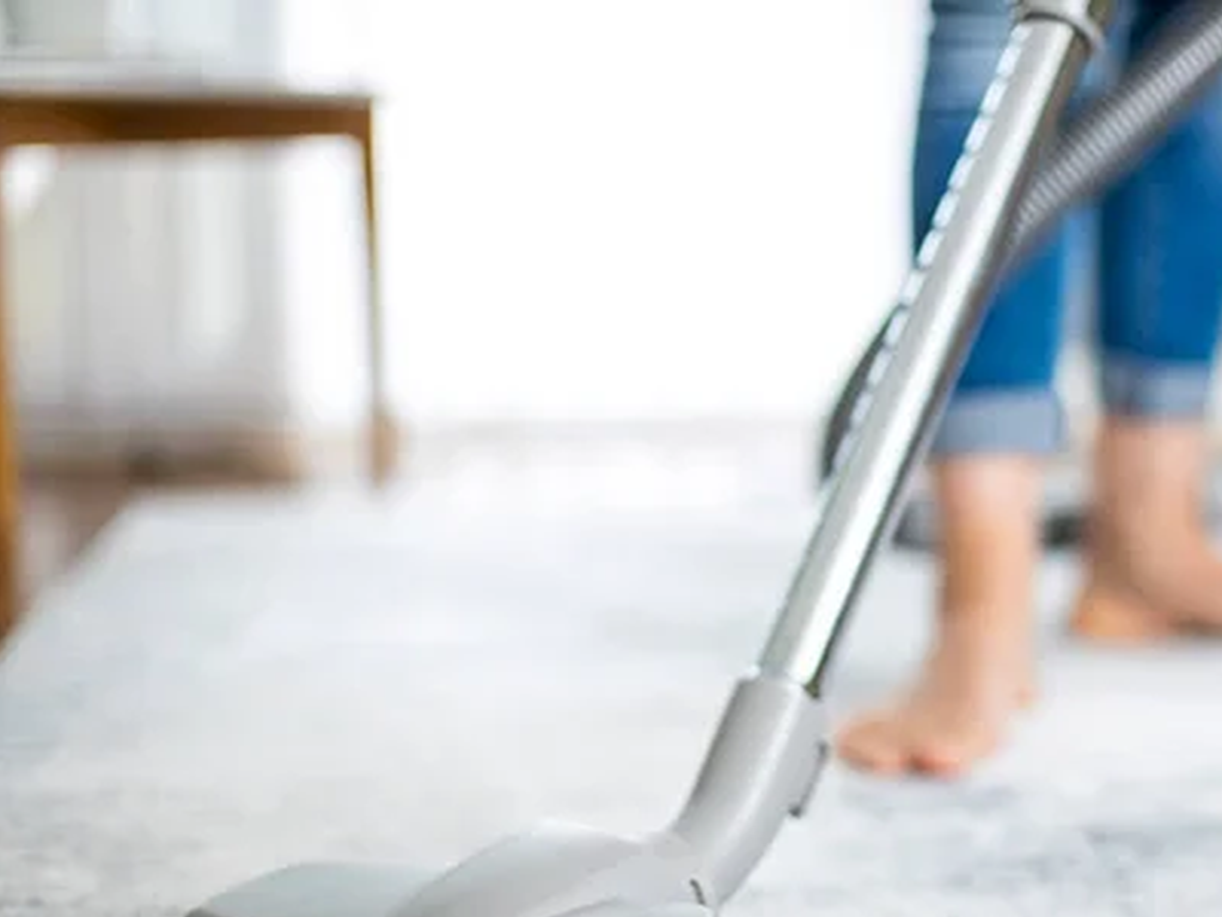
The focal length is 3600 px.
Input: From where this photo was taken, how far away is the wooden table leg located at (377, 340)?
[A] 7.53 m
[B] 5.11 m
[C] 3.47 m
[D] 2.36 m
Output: C
